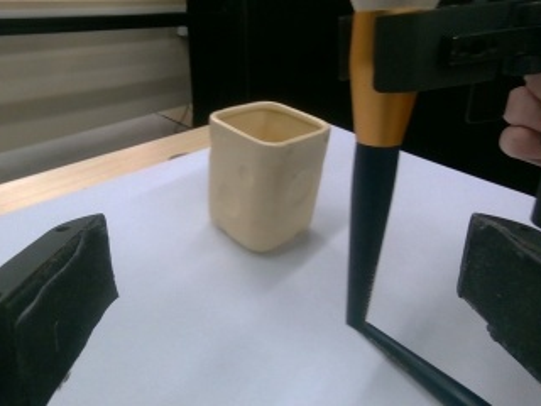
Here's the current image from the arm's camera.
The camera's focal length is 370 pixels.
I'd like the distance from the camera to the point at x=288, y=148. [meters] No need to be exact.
Approximately 0.27m.
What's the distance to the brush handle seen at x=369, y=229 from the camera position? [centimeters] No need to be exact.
Approximately 16cm.
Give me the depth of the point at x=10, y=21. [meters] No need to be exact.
Approximately 0.83m.
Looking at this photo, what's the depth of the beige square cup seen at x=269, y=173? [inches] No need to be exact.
Approximately 11in.
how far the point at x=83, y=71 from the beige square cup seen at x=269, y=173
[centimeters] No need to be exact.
Approximately 141cm.
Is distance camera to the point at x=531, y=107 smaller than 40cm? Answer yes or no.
Yes.
